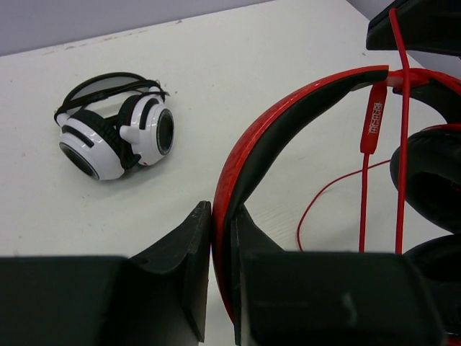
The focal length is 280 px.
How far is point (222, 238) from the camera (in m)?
0.12
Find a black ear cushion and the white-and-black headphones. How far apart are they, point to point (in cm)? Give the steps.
Black ear cushion: pixel (434, 149), depth ~ 16.6 cm
White-and-black headphones: pixel (106, 147), depth ~ 34.2 cm
Offset across the image ~ 27.5 cm
Depth offset = 34.2 - 16.6 = 17.6 cm
Straight-line distance = sqrt(offset across the image**2 + depth offset**2) = sqrt(27.5**2 + 17.6**2) = 32.6 cm
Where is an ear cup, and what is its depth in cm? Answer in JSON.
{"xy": [436, 257], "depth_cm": 18.1}
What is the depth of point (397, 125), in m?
0.52
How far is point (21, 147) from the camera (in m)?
0.42
